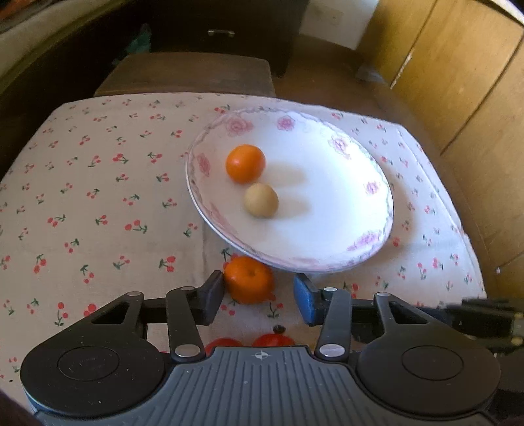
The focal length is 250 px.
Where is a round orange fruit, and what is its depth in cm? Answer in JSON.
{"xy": [246, 160], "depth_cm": 19.9}
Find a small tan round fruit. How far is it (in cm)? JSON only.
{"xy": [261, 200], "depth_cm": 18.8}
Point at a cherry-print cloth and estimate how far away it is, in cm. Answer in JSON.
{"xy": [101, 219], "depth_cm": 17.1}
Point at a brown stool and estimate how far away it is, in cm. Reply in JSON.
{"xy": [162, 71], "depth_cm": 31.2}
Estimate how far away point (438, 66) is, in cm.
56.3
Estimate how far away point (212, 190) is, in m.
0.190
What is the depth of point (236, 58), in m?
0.371
